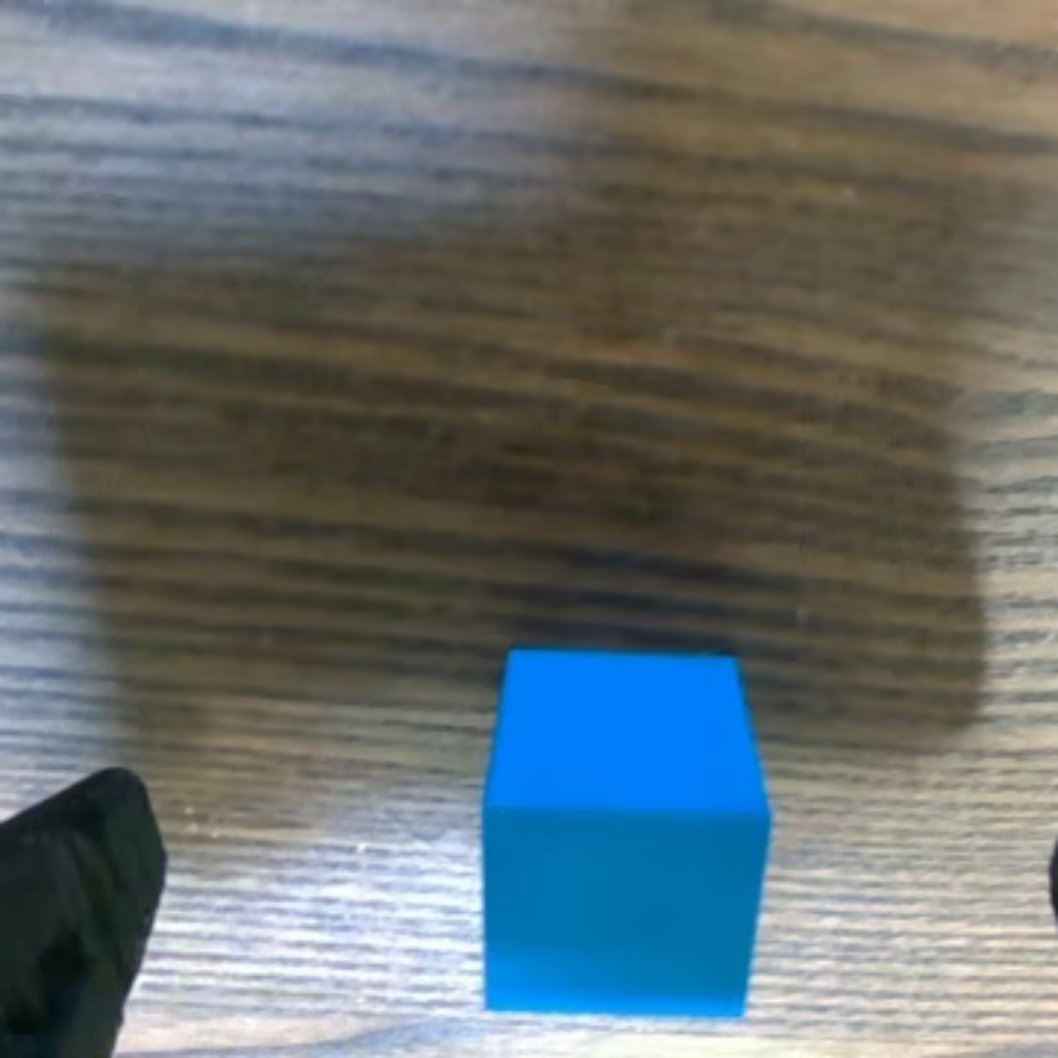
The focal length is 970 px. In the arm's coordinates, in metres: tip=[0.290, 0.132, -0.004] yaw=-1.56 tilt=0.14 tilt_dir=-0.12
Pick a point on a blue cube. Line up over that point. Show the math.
Blue cube: at (624, 839)
Going straight down, the gripper lands at: (606, 834)
Offset right in the picture ≈ 0.001 m
Offset up in the picture ≈ 0.009 m
Picture right, in the arm's axes = (cos(yaw), sin(yaw)) = (cos(-1.56), sin(-1.56)) = (0.011, -1.000)
Picture up, in the arm's axes = (-sin(yaw), cos(yaw)) = (1.000, 0.011)
Move = offset right × picture right + offset up × picture up = 0.001 × (0.011, -1.000) + 0.009 × (1.000, 0.011) = (0.009, -0.001) m
Target = tip + move = (0.290, 0.132) + (0.009, -0.001) = (0.299, 0.131) m
Length of the move = √(0.009² + (-0.001)²) = 0.009 m
Lined up to begin with (within 0.02 m)? 0.009 < 0.02, so yes
